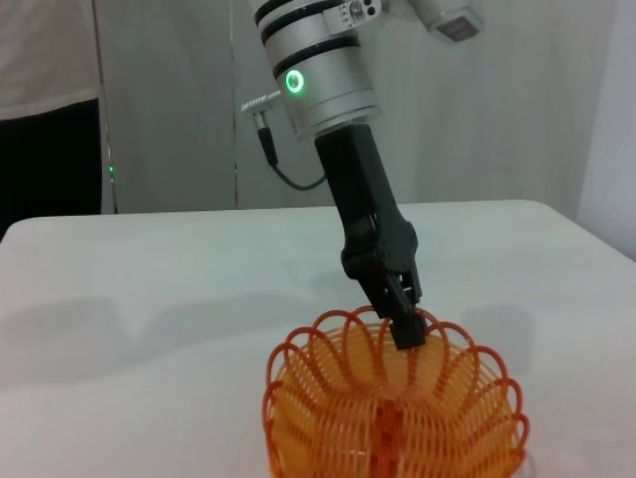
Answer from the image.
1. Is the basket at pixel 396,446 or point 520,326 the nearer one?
basket at pixel 396,446
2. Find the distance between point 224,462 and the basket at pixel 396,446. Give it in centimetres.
10.2
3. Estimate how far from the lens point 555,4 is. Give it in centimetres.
86.5
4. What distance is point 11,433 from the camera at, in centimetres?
42.9
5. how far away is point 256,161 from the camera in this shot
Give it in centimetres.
187.4
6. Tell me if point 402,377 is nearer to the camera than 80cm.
yes
